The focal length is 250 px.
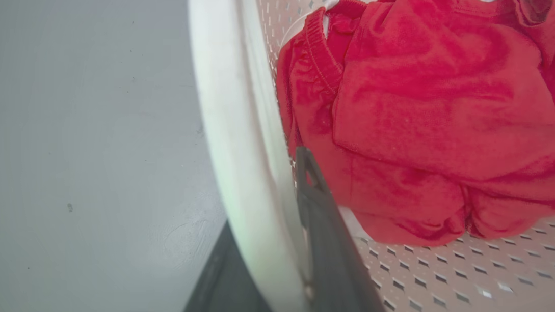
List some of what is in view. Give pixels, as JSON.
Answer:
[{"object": "white plastic side handle", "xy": [232, 116]}, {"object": "crumpled red garment", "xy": [436, 116]}]

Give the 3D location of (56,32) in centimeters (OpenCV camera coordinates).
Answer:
(-38.0, -21.2, 41.9)

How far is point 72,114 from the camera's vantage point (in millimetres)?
422

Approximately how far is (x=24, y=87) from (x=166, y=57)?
253 millimetres

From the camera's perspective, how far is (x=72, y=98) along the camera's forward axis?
42.4 centimetres

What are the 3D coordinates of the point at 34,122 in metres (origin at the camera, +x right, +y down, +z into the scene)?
(-0.409, -0.055, 0.423)

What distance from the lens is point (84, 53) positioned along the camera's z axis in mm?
420

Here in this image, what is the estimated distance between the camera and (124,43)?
41.8 centimetres

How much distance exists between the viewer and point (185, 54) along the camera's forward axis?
0.412 meters

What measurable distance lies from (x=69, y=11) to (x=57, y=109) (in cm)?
17.1

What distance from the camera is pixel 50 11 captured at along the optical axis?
41.7 centimetres

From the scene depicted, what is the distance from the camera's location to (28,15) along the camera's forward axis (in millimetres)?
418

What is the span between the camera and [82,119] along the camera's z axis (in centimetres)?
42.1

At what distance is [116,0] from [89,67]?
0.408ft

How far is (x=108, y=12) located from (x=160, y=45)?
11.1 centimetres
